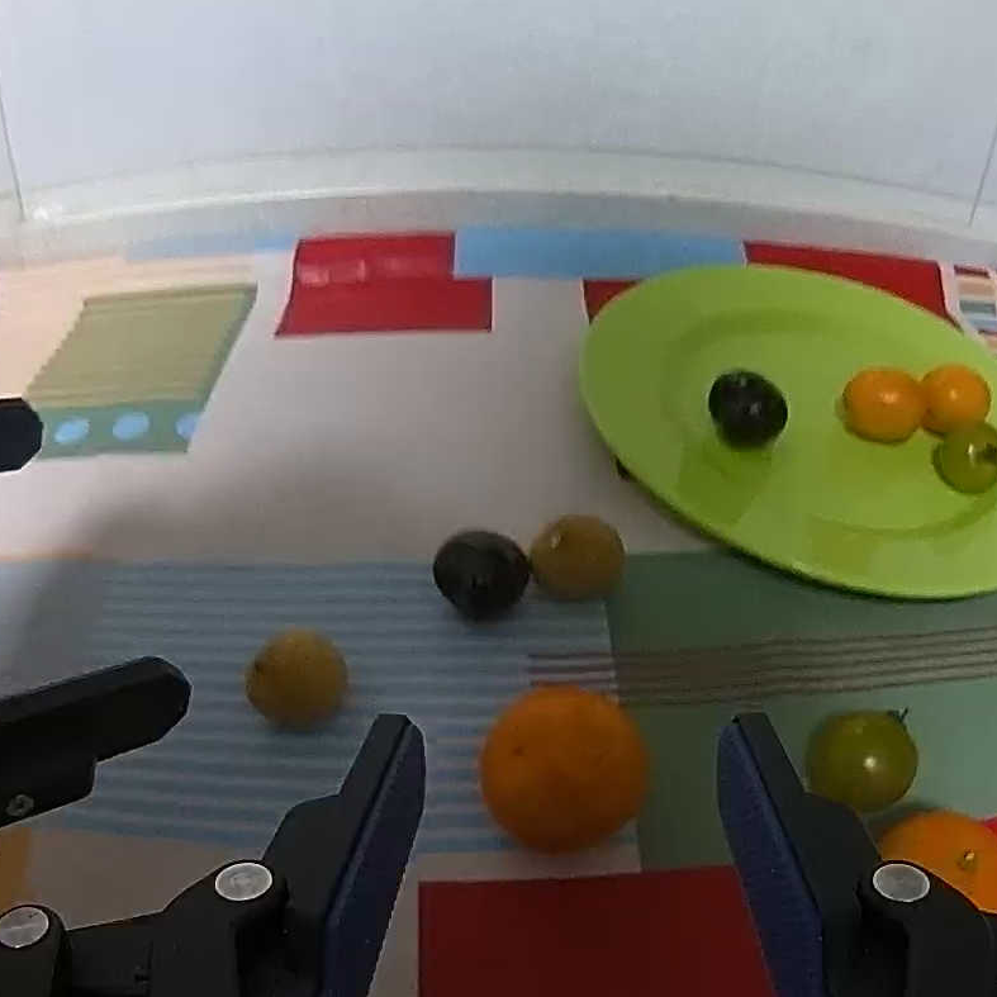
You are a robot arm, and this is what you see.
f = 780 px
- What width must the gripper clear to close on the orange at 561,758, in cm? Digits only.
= 3.9
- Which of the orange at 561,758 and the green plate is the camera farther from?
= green plate
